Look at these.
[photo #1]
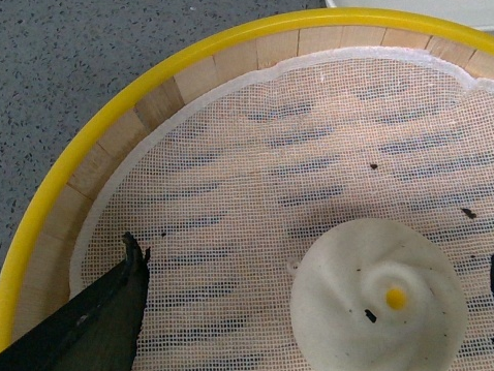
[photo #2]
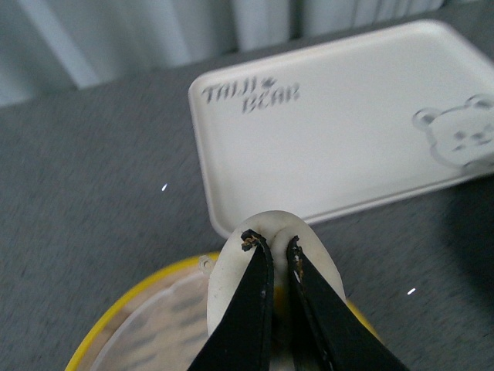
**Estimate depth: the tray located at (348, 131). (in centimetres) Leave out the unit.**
36.5

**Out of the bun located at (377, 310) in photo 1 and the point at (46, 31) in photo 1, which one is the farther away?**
point at (46, 31) in photo 1

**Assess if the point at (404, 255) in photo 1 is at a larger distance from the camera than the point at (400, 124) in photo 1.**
No

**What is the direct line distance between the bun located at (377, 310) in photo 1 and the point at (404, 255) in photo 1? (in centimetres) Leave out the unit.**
2.0

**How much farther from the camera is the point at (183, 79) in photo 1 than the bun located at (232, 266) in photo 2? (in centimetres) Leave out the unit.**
5.5

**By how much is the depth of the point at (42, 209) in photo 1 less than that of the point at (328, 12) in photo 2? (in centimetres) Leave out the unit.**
33.7

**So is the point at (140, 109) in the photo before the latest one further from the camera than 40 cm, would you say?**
No

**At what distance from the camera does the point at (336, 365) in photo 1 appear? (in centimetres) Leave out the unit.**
11.5

